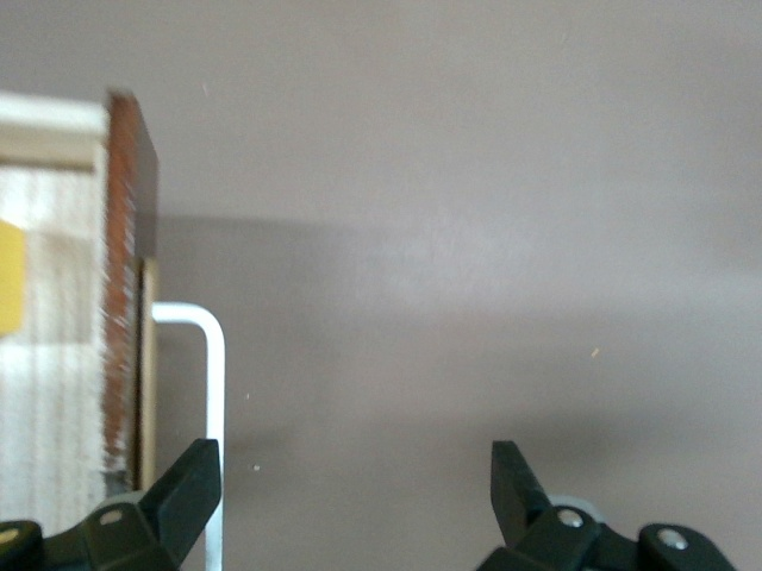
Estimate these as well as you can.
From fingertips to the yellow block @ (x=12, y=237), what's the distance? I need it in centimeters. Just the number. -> 18.9
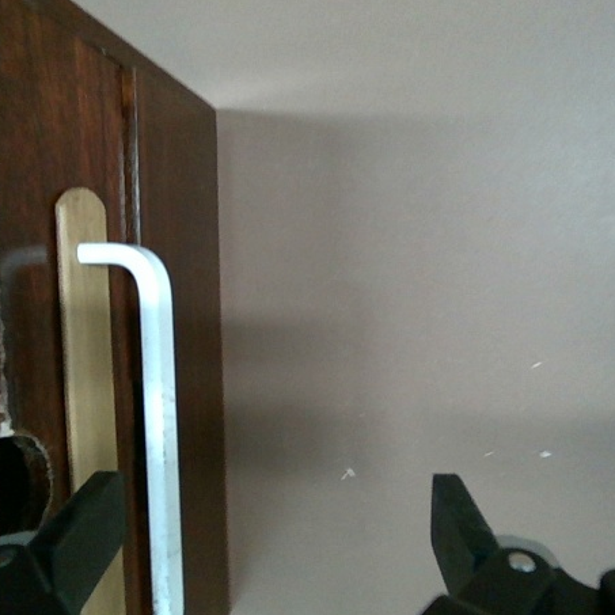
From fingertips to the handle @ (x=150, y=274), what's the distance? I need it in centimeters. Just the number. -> 9.0
